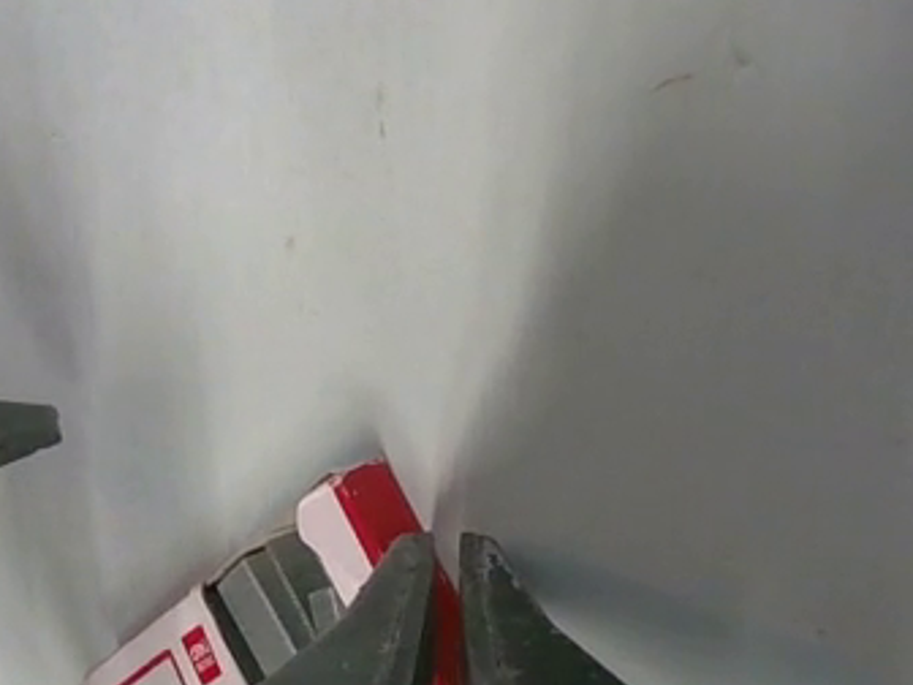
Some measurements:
How far in front of the end effector tip, along its axis, is the red-and-white box at (175, 672)? I need it in centimetres. 0.8
How much left-right adjustment before the fingers are lined up with the red-and-white box at (175, 672)? I need it in centimetres. left by 5.1
